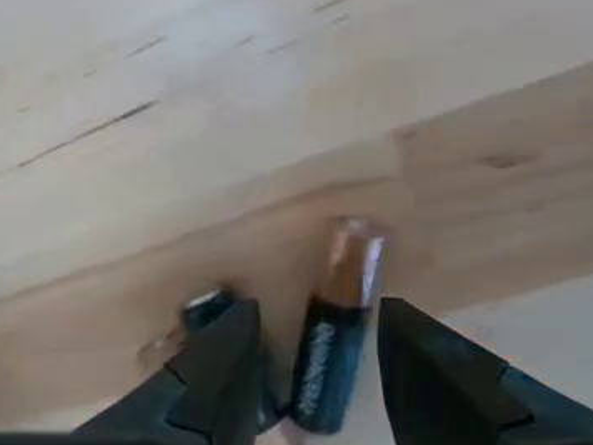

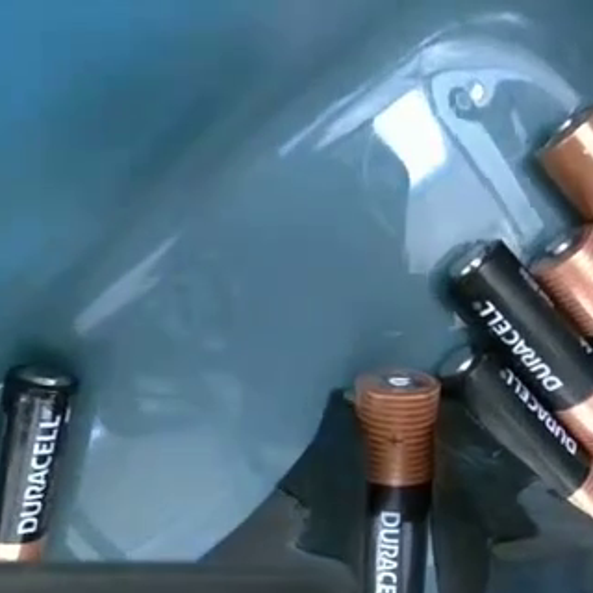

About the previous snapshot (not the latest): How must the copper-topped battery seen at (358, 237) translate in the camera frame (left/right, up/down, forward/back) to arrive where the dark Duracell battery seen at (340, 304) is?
left by 0.4 cm, down by 1.4 cm and back by 0.2 cm
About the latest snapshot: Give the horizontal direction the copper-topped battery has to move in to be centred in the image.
left
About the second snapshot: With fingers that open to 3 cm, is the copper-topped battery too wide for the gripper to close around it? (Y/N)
N
